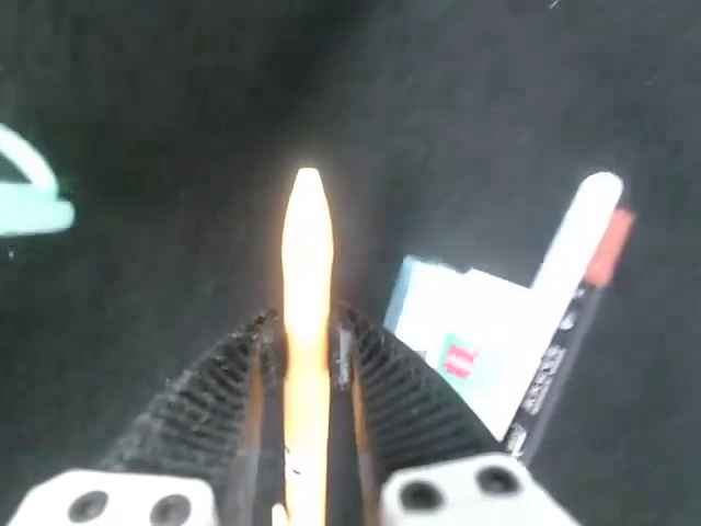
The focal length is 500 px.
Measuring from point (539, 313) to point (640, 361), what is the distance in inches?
1.78

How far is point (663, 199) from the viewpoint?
0.168 meters

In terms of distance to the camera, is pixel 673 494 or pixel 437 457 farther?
pixel 673 494

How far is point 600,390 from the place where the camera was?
0.174 m

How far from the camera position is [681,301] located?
174mm

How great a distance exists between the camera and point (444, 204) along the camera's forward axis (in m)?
0.159

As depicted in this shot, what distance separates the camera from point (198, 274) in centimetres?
15.4

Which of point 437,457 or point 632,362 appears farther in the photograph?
point 632,362

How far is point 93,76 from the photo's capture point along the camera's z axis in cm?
14.4

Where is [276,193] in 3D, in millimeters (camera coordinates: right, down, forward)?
(-21, -19, 153)

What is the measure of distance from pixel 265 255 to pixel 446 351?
0.063 meters

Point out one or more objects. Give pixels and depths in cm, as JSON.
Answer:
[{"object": "orange pen", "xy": [307, 226], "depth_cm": 13.0}, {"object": "teal strap", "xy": [27, 196], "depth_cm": 14.6}, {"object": "red clip", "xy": [610, 248], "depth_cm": 16.2}, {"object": "blue sleeve", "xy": [456, 334], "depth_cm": 14.9}]

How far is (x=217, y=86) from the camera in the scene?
0.484 feet

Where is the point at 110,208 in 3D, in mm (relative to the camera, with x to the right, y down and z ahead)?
(-70, -14, 149)

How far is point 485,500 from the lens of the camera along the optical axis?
7.2cm

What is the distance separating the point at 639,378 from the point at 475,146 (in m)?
0.101

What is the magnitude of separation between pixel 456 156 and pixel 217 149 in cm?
7.4

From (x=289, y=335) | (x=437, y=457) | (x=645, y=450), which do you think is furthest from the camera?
(x=645, y=450)
